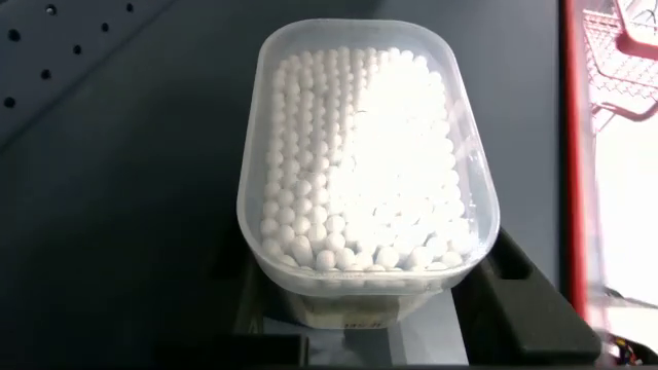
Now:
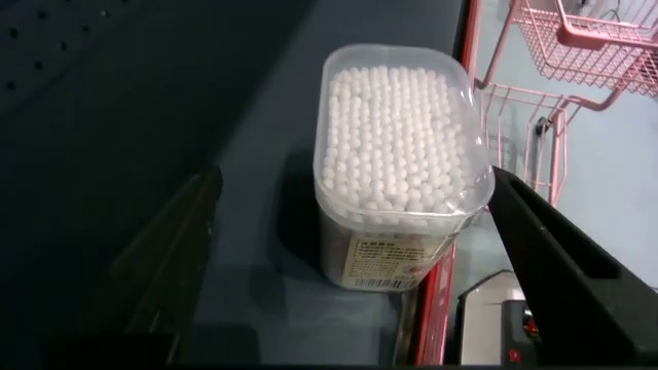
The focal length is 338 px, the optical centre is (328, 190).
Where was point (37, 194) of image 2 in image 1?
[42, 254]
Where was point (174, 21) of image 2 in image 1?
[211, 20]
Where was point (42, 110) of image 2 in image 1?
[50, 134]
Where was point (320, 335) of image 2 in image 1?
out of view
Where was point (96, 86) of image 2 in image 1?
[116, 104]
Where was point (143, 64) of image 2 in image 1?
[175, 76]
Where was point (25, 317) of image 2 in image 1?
out of view
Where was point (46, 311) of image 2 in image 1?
out of view
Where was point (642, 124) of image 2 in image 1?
out of view
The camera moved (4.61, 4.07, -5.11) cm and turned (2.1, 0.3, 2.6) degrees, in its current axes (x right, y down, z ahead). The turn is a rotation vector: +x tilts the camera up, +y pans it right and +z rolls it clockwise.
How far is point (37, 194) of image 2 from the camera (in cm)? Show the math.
Match in image 1: (42, 254)
Lens distortion: small
With the camera's turn undone = (42, 254) rotated by (-2.1, -0.3, -2.6) degrees = (40, 280)
Disparity in y = 280 − 194 = 86 px
Pixels from centre = 280 − 190 = 90 px
Depth = (focal length × move down − pixels from centre × move ahead) ÷ disparity = (338 × 4.07 − 90 × (-5.11)) ÷ 86 = (1375.66 − (-459.9)) ÷ 86 = 1835.56 ÷ 86 = 21.3 cm
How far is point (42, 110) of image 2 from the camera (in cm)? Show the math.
Match in image 1: (50, 134)
Lens distortion: small
With the camera's turn undone = (50, 134) rotated by (-2.1, -0.3, -2.6) degrees = (46, 159)
Disparity in y = 159 − 110 = 49 px
Pixels from centre = 159 − 190 = -31 px
Depth = (focal length × move down − pixels from centre × move ahead) ÷ disparity = (338 × 4.07 − (-31) × (-5.11)) ÷ 49 = (1375.66 − 158.41) ÷ 49 = 1217.25 ÷ 49 = 24.8 cm
